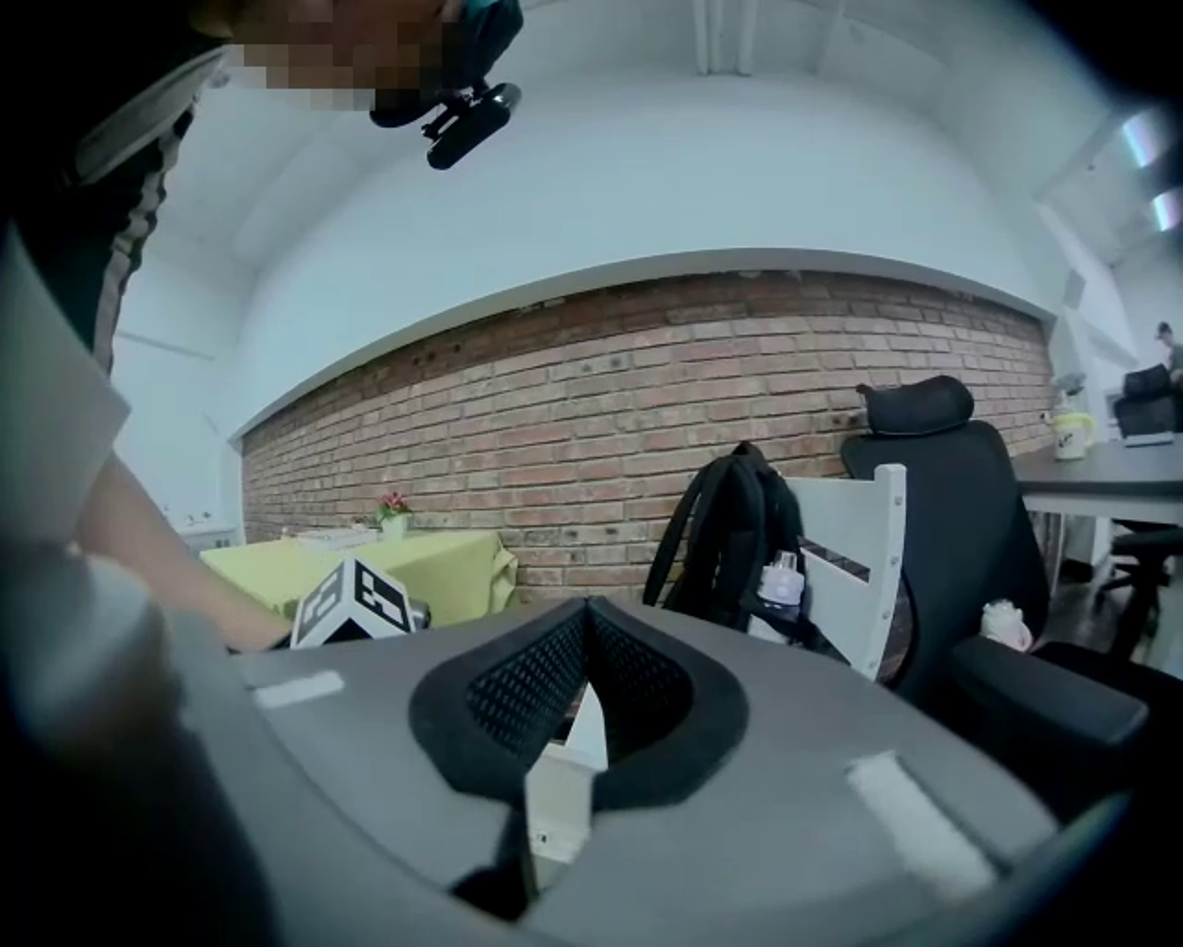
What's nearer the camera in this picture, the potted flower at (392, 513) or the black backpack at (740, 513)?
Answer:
the black backpack
